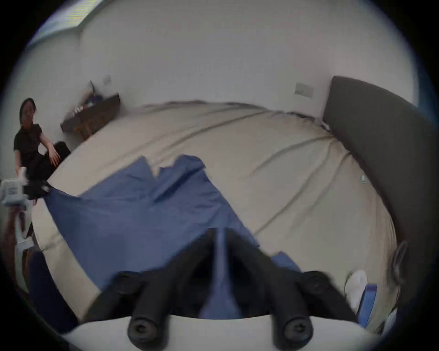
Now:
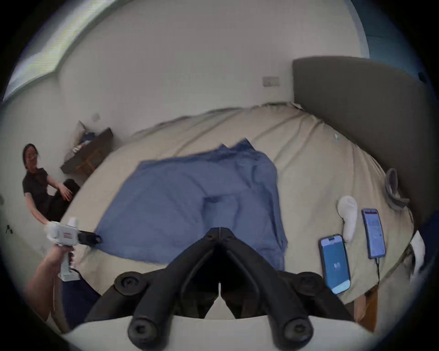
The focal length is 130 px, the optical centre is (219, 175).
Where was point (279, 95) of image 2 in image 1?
[309, 107]
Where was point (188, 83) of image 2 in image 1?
[212, 66]
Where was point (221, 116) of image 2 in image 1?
[240, 112]
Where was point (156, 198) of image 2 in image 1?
[128, 205]
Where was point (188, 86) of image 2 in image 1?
[211, 69]
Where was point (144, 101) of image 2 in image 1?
[158, 74]
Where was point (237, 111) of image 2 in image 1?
[259, 111]
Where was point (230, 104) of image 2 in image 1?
[253, 101]
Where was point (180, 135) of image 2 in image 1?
[185, 122]
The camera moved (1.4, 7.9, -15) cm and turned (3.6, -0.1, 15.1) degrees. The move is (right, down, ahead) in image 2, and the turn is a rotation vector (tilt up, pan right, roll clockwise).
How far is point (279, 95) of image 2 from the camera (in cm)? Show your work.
In image 1: (309, 107)
Lens distortion: too large to triangulate
Estimated depth: about 109.0 cm
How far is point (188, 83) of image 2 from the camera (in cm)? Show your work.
In image 1: (212, 66)
Lens distortion: too large to triangulate
Estimated depth: about 103.7 cm
